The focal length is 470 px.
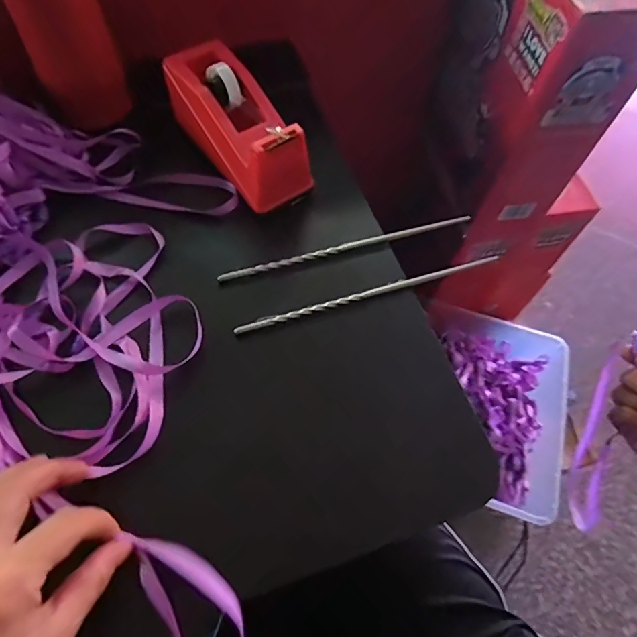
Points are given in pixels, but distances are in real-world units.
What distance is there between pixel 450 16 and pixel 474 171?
20.9cm

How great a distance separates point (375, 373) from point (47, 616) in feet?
0.80

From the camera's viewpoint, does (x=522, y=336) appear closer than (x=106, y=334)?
No

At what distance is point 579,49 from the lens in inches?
16.04

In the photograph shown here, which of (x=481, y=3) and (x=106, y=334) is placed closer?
(x=106, y=334)

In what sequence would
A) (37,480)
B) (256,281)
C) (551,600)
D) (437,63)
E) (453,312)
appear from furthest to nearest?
(551,600), (453,312), (437,63), (256,281), (37,480)

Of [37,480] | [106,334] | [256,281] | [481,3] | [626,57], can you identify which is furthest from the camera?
[481,3]

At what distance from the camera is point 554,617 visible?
949 mm

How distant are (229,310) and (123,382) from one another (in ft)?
0.30

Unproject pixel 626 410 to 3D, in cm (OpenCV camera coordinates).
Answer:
(28.9, 8.6, 43.7)

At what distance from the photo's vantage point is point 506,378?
2.470ft

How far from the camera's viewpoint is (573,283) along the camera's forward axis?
1.40 metres

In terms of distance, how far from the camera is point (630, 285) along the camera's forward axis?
1384 millimetres

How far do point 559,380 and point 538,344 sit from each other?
0.07 meters

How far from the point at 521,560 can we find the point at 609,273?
879 millimetres

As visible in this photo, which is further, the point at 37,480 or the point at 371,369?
the point at 371,369

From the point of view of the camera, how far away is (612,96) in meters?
0.46

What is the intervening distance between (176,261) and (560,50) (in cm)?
38.2

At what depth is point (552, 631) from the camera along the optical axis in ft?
3.08

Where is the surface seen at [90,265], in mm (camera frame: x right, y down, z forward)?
(-178, -42, 365)

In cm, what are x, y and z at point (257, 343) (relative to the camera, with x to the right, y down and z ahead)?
(-4.8, 2.0, 36.6)

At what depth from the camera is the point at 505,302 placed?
913 millimetres

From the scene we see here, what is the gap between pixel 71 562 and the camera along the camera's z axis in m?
0.26
